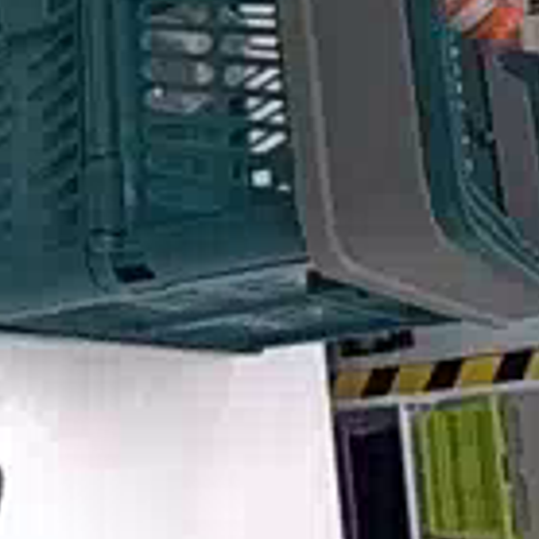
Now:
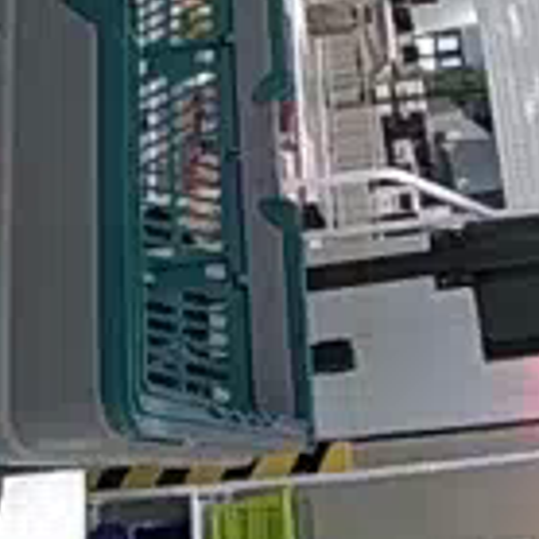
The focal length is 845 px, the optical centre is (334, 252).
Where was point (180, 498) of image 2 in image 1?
[386, 408]
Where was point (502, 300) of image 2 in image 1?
out of view
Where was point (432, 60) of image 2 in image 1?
out of view
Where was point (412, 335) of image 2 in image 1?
out of view
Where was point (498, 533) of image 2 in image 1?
out of view
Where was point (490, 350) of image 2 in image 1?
out of view
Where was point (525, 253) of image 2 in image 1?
out of view
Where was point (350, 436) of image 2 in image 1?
out of view
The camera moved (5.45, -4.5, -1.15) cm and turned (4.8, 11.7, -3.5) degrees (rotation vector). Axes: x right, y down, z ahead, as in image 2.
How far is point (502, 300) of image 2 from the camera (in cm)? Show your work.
Match in image 1: out of view, so can't triangulate
Depth by eye ~ 159.5 cm
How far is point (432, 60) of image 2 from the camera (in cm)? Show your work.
Match in image 1: out of view, so can't triangulate
Depth by eye ~ 856.9 cm
